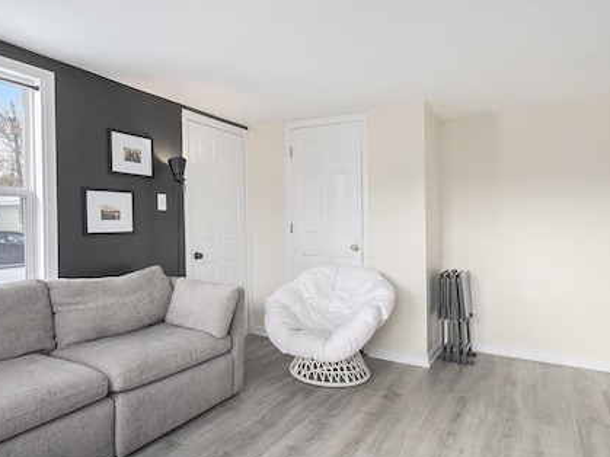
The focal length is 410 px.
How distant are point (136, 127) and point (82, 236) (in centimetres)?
97

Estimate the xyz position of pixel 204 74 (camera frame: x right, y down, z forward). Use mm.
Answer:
(-724, -1103, 2872)

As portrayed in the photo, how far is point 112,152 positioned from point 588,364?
14.0ft

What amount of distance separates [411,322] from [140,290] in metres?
2.31

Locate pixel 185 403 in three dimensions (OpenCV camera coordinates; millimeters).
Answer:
(-714, 1031, 2479)

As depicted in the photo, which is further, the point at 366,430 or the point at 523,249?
the point at 523,249

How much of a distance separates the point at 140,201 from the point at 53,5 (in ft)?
5.24

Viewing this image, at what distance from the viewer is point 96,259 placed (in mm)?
2873

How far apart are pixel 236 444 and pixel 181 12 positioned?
2317 mm

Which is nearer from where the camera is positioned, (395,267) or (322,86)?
(322,86)

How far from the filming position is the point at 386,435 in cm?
251

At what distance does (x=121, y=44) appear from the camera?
233cm

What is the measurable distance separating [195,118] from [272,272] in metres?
1.79

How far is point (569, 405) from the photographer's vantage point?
2983 mm

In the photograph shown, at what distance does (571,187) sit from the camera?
374cm

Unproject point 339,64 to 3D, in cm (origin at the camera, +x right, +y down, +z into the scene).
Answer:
(23, -109, 271)

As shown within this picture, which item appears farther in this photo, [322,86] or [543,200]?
[543,200]

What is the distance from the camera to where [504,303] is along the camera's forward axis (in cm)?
402

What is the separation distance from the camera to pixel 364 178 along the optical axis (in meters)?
3.96

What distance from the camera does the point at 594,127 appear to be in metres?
3.63

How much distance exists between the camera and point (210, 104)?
3610mm

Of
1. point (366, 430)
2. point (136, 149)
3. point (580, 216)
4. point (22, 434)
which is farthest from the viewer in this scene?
point (580, 216)

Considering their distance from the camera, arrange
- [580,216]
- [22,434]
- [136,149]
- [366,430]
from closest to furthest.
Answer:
[22,434]
[366,430]
[136,149]
[580,216]
